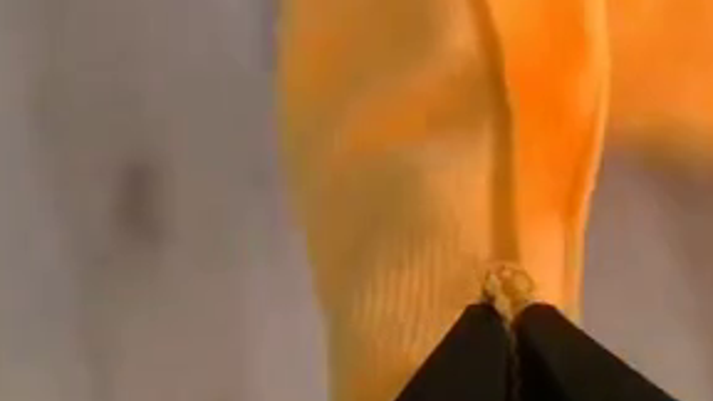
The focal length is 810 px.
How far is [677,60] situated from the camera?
1.003 feet

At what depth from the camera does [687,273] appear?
0.977 feet

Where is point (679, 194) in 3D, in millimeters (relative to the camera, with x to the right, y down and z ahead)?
(128, -2, 305)

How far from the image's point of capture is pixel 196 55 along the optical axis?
0.34 metres

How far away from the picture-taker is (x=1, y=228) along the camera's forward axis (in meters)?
0.33

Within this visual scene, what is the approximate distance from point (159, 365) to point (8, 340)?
0.06 m

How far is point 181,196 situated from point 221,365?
6.8 centimetres

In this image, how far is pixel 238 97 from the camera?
333 mm

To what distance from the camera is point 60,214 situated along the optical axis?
0.33m

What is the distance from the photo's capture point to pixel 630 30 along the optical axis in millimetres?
306

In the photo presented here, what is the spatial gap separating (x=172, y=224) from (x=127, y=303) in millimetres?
35

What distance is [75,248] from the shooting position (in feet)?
1.07

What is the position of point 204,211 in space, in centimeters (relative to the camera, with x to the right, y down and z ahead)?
(-5.9, 0.4, 32.4)

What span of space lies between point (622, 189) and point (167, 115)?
0.609 feet

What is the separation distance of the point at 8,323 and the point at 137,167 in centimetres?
7.7

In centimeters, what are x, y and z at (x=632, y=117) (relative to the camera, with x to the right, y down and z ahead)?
(11.0, -3.3, 31.0)

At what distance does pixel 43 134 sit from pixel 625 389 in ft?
1.01

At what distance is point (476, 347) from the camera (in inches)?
3.45
